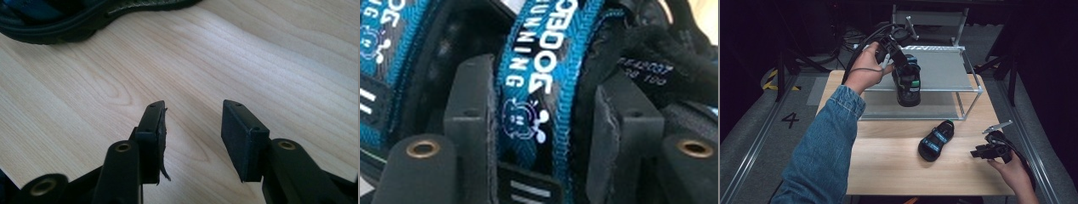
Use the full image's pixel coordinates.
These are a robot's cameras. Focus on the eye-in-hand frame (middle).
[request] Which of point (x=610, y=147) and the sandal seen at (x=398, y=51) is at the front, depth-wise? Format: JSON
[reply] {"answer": "point (x=610, y=147)"}
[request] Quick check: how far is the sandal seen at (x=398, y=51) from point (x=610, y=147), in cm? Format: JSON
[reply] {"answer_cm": 6.7}
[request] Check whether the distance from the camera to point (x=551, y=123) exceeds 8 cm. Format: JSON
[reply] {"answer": true}
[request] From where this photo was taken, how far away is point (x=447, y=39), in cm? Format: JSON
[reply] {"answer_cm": 13.6}
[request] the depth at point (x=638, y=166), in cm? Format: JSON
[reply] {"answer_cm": 8.6}
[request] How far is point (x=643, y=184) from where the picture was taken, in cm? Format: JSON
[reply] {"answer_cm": 8.7}
